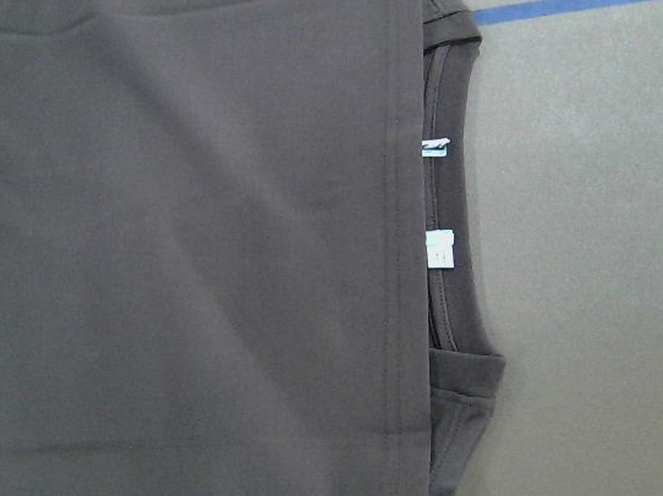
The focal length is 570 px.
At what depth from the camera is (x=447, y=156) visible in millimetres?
292

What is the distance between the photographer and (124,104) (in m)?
0.353

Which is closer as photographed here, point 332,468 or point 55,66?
point 332,468

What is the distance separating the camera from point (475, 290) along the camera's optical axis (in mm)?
269

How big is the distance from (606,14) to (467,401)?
0.679 ft

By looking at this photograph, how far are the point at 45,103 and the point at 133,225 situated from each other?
12.1 centimetres

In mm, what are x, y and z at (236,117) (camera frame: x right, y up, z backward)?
(-55, 76, -330)

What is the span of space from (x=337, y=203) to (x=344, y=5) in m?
0.125

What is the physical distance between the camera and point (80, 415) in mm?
297

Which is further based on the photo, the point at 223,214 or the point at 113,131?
the point at 113,131

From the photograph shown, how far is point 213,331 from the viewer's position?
0.295m

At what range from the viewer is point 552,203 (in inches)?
10.72

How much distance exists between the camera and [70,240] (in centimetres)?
33.3

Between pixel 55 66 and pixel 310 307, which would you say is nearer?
pixel 310 307

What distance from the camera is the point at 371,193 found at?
296 millimetres

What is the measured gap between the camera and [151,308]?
306mm

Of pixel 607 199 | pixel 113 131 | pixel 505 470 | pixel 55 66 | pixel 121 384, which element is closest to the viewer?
pixel 505 470

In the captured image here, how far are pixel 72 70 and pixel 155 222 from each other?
13.7 centimetres

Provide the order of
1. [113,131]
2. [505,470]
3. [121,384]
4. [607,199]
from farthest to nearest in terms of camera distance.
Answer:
1. [113,131]
2. [121,384]
3. [607,199]
4. [505,470]

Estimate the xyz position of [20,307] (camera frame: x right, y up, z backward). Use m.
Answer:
(-0.185, -0.035, -0.328)

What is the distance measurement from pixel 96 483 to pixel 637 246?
28.7cm

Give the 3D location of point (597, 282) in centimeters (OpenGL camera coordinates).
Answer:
(11.9, -1.6, -25.7)

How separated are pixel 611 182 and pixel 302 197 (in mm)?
150
